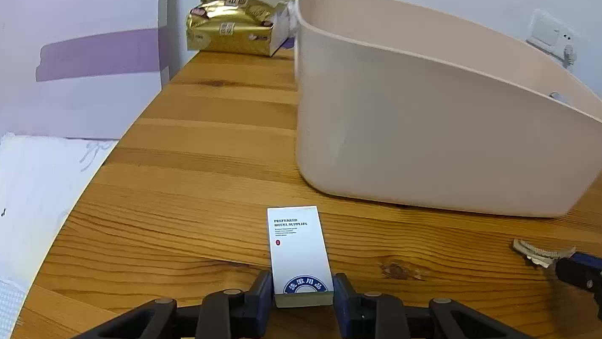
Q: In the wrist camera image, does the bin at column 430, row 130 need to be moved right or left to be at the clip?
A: right
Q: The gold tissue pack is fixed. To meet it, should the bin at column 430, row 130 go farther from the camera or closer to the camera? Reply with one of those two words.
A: farther
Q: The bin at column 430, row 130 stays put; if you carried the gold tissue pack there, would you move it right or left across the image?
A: right
